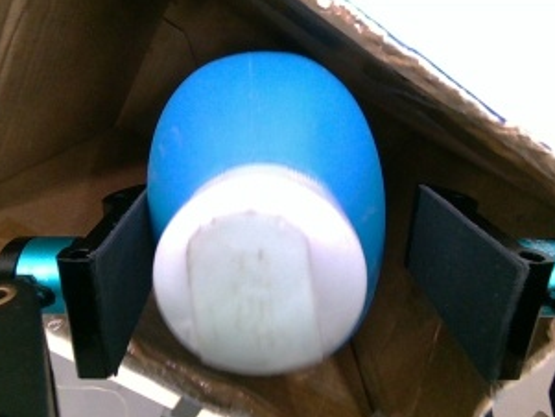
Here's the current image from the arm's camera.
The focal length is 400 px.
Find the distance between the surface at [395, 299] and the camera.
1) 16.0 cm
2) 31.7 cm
1
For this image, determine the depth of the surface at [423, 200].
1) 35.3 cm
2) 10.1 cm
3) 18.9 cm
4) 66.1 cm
2
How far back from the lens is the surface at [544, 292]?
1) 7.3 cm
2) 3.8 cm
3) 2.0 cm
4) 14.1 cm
1
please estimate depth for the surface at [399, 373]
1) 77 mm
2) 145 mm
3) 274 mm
2
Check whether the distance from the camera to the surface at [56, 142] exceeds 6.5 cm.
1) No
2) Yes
2
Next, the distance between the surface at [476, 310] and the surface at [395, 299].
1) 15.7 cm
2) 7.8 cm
2
